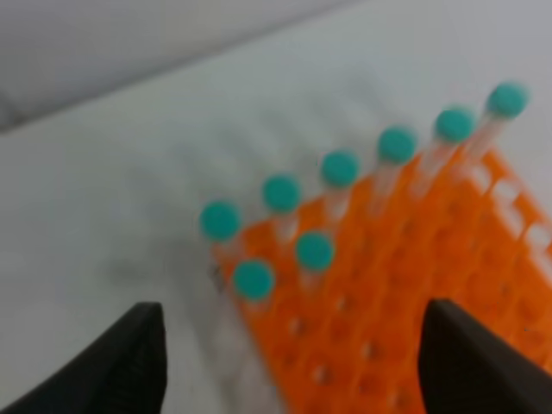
<question>Determine whether pixel [262, 71] or pixel [499, 311] is closer to the camera.
a) pixel [262, 71]
b) pixel [499, 311]</question>
<answer>b) pixel [499, 311]</answer>
<question>Along the viewing direction, how far away is pixel [233, 320]?
a) 8.4 inches
b) 14.3 inches</question>
<answer>b) 14.3 inches</answer>
<question>How far is it from pixel [263, 378] over to pixel [499, 311]?
a) 3.6 inches
b) 2.1 inches
c) 6.2 inches</question>
<answer>c) 6.2 inches</answer>
<question>quick q: pixel [270, 94] farther from cam than pixel [263, 378]?
a) Yes
b) No</question>
<answer>a) Yes</answer>
<question>Pixel [400, 325] is how far from pixel [35, 81]?
a) 13.2 inches
b) 7.7 inches</question>
<answer>a) 13.2 inches</answer>
